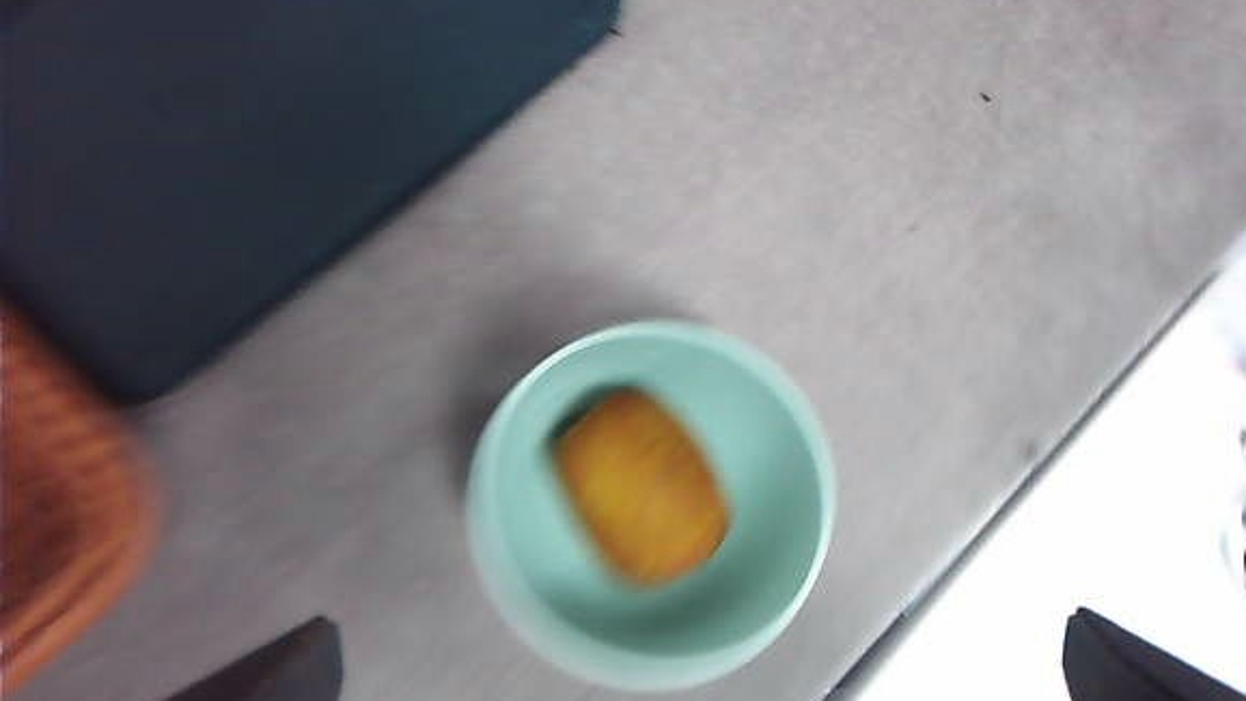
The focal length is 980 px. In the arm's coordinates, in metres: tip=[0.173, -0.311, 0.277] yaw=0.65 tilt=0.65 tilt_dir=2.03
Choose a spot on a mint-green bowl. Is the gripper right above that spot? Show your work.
Mint-green bowl: at (677, 635)
Spot straight below the gripper: (612, 667)
Offset right in the image ≈ 0.021 m
Offset up in the image ≈ 0.011 m
Image right, in the arm's axes = (cos(yaw), sin(yaw)) = (cos(0.65), sin(0.65)) = (0.796, 0.605)
Image up, in the arm's axes = (-sin(yaw), cos(yaw)) = (-0.605, 0.796)
Move = offset right × image right + offset up × image up = 0.021 × (0.796, 0.605) + 0.011 × (-0.605, 0.796) = (0.010, 0.021) m
Target = tip + move = (0.173, -0.311) + (0.010, 0.021) = (0.183, -0.290) m
Distance to move = √(0.010² + 0.021²) = 0.023 m
Lined up (within 0.02 m)? 0.023 ≥ 0.02, so no
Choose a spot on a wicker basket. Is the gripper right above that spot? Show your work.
Wicker basket: at (74, 477)
Spot straight below the gripper: (612, 667)
Offset right in the image ≈ -0.170 m
Offset up in the image ≈ 0.058 m
Image right, in the arm's axes = (cos(yaw), sin(yaw)) = (cos(0.65), sin(0.65)) = (0.796, 0.605)
Image up, in the arm's axes = (-sin(yaw), cos(yaw)) = (-0.605, 0.796)
Move = offset right × image right + offset up × image up = -0.170 × (0.796, 0.605) + 0.058 × (-0.605, 0.796) = (-0.170, -0.057) m
Target = tip + move = (0.173, -0.311) + (-0.170, -0.057) = (0.003, -0.368) m
Distance to move = √((-0.170)² + (-0.057)²) = 0.179 m
Lined up (within 0.02 m)? 0.179 ≥ 0.02, so no
